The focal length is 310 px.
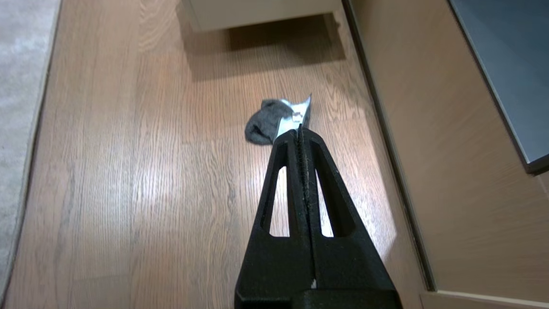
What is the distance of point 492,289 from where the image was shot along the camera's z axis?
416 mm

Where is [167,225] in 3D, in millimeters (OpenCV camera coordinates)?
(-244, 160, 694)

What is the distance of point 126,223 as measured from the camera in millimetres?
701

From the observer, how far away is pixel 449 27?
43.5 centimetres

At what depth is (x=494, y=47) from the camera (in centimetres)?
40.0

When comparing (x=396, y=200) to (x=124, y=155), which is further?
(x=124, y=155)

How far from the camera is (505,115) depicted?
1.179 feet

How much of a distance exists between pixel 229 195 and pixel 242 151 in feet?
0.366

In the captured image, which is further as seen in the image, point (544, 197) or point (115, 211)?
point (115, 211)

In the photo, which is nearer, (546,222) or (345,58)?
(546,222)

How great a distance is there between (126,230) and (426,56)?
0.705 meters

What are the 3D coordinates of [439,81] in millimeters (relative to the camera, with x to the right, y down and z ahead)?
(258, -116, 479)

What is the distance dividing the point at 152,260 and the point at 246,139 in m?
0.346

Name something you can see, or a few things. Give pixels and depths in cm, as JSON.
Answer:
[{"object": "cloth", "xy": [269, 120], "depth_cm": 73.6}]

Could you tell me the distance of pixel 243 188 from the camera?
0.716 m

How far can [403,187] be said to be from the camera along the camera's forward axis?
26.70 inches

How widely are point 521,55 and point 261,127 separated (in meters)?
0.493

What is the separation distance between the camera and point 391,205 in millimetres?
686
